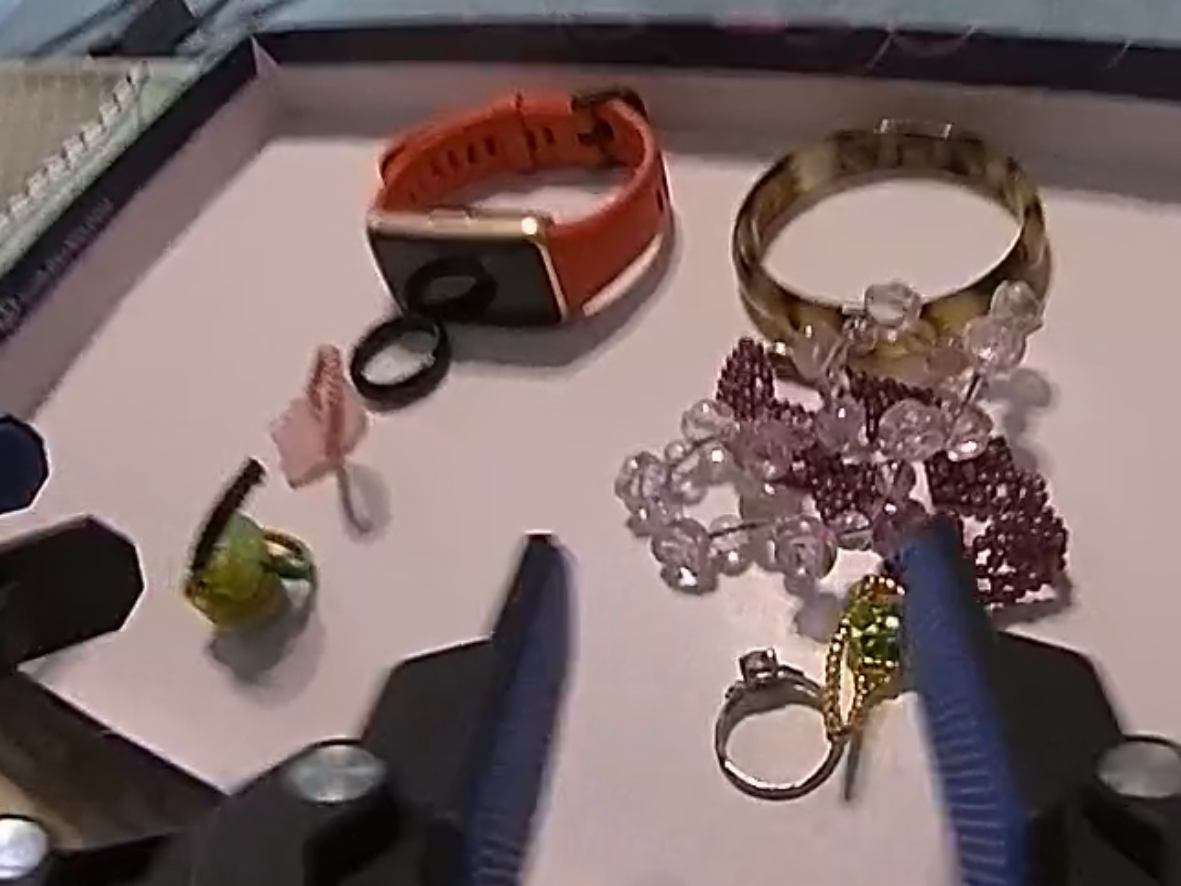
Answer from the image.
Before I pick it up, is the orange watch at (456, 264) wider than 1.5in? yes
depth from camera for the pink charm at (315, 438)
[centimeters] 20.7
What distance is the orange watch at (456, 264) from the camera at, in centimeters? 21.9
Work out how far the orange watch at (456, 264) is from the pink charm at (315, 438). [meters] 0.044
